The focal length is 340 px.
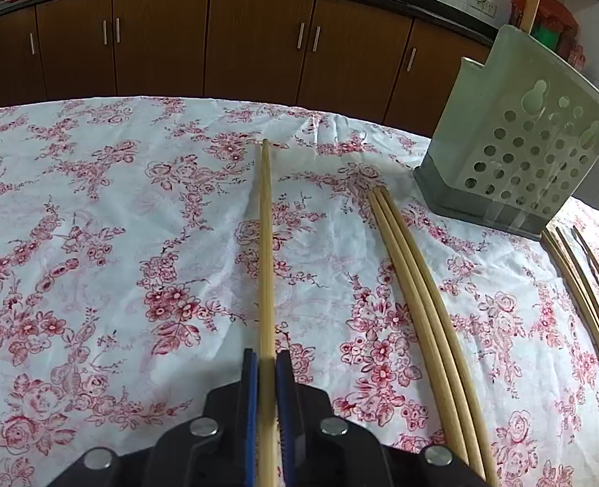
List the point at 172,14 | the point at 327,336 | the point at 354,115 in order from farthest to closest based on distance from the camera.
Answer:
the point at 354,115, the point at 172,14, the point at 327,336

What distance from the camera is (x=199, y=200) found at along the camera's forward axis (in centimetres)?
18.9

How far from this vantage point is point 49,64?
1025 millimetres

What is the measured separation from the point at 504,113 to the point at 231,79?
126.6cm

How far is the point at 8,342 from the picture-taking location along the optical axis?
0.10 m

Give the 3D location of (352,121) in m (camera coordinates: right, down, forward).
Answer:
(0.053, -0.119, 0.315)

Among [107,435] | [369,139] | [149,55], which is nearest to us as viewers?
[107,435]

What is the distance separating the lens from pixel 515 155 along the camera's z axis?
7.73 inches

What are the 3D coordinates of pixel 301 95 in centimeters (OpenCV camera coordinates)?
(1.9, -60.9, 130.4)

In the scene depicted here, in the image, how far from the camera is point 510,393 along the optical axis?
0.14 meters

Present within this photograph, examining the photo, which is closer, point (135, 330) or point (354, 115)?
point (135, 330)

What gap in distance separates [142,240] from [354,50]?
1.29 metres

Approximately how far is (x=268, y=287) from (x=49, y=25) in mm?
1566

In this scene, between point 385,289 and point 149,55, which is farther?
point 149,55

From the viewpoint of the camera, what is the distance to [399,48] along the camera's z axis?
1.15m

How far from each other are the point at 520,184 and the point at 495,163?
3.4 cm

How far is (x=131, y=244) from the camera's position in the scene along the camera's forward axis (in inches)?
6.16

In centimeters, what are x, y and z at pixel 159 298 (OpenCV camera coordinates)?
(-6.1, 2.3, 13.9)

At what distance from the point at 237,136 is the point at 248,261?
128 mm

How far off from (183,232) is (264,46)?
123.2cm

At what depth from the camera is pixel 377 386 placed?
13.1 cm

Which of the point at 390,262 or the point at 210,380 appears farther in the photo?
the point at 390,262

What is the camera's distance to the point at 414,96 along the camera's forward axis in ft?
4.28
